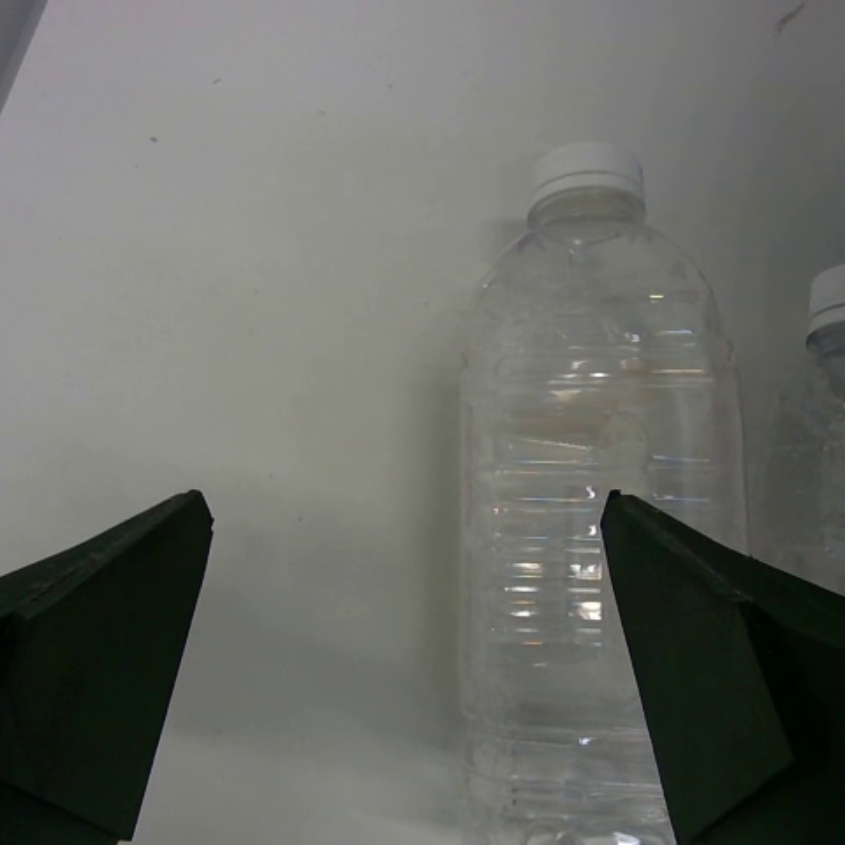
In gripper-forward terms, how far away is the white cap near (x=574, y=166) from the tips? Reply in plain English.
Moving straight along its axis, the tool tip reaches the level of the white cap near (x=574, y=166) after 12.4 centimeters.

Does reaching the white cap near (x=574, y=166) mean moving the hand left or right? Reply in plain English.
To center on the white cap near (x=574, y=166), the arm must translate right.

